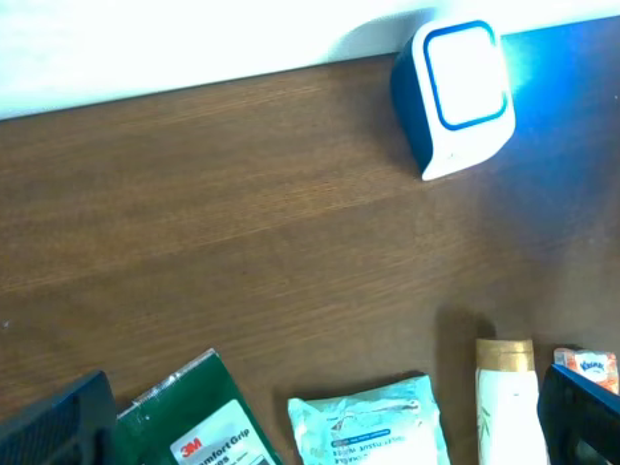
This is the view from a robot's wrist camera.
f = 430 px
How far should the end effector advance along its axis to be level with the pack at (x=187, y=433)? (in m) Still 0.163 metres.
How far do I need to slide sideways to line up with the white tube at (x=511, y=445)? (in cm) 15.1 centimetres right, roughly.
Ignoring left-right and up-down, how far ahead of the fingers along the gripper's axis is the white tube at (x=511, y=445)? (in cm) Still 17.3 centimetres.
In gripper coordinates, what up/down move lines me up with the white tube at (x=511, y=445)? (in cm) It's 23.7 centimetres down in the gripper's frame.
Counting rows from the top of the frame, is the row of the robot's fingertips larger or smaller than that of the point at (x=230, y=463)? The row number is smaller for the robot's fingertips.
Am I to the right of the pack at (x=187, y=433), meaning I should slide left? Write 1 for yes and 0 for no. 1
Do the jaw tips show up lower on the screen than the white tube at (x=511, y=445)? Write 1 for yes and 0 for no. 0.
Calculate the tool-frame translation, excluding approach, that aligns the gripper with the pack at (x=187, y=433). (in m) You'd move 0.110 metres left and 0.211 metres down.
